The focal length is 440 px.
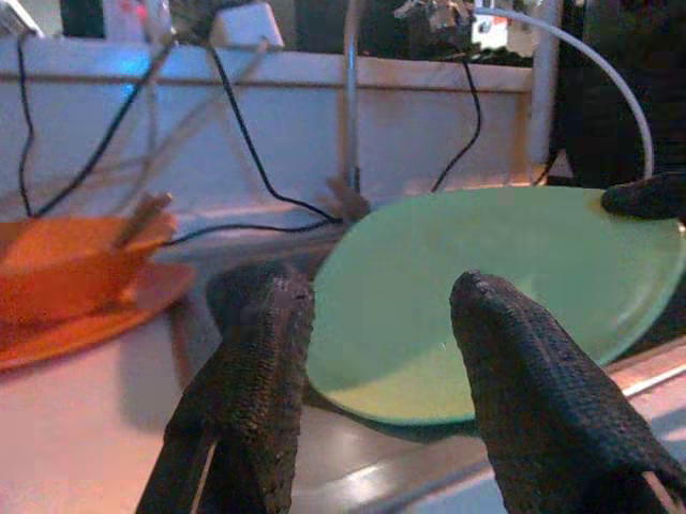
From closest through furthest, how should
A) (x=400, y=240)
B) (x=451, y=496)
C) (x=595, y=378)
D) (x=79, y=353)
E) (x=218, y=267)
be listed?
(x=595, y=378) → (x=451, y=496) → (x=79, y=353) → (x=400, y=240) → (x=218, y=267)

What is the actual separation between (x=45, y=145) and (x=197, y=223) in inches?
7.17

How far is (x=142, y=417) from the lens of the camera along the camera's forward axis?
0.751 feet

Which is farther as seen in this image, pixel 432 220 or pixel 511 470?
pixel 432 220

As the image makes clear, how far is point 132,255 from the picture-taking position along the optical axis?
32.8cm

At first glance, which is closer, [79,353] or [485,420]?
[485,420]

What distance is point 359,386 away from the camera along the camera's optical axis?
24.6cm

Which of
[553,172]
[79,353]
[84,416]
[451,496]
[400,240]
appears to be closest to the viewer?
[451,496]

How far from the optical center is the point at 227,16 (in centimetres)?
50.4

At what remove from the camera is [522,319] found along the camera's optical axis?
74 mm

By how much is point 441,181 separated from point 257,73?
34.5 cm

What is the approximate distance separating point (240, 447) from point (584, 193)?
305 millimetres

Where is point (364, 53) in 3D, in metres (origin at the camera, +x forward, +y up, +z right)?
(0.612, 0.300, 0.029)

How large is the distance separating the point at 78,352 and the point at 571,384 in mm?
323

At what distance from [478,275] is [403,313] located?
0.200 m

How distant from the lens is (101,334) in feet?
1.003

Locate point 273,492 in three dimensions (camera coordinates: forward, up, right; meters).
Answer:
(0.065, -0.034, -0.011)

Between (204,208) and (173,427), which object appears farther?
(204,208)

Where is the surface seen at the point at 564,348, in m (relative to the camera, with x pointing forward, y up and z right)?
(0.067, -0.013, 0.034)

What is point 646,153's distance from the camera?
0.448m

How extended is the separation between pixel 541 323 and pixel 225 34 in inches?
21.61

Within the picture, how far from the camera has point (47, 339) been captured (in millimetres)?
303

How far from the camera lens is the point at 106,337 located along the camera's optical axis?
1.008 ft
